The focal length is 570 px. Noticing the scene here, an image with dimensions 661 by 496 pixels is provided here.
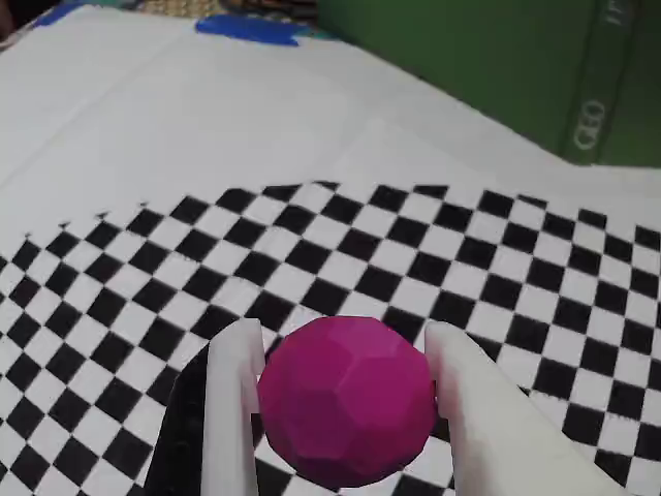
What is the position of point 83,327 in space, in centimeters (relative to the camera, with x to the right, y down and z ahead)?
(-15.0, 4.3, 25.7)

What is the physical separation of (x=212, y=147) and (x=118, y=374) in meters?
0.174

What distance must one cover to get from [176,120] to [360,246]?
180 millimetres

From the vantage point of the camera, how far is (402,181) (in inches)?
13.42

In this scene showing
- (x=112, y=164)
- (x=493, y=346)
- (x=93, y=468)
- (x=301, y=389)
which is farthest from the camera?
(x=112, y=164)

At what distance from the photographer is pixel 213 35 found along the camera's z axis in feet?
1.554

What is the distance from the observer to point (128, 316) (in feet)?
0.866

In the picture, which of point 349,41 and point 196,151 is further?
point 349,41

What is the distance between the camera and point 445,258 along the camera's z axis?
301 mm

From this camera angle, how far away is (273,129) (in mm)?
372

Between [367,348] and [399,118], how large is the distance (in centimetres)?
29.9

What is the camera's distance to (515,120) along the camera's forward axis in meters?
0.374

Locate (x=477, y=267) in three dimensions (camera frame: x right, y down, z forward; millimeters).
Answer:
(56, 12, 296)

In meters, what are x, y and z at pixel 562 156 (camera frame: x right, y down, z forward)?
(0.129, -0.059, 0.361)

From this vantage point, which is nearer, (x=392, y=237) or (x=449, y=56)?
(x=392, y=237)

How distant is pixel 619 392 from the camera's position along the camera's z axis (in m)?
0.244

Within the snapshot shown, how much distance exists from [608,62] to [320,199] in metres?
0.195

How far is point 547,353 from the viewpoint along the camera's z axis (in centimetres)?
26.0

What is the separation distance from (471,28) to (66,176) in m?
0.297

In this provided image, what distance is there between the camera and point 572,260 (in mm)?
301

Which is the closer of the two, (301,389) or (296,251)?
(301,389)

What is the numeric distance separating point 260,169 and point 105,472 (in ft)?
0.682

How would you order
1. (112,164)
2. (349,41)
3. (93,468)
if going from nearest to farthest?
(93,468)
(112,164)
(349,41)
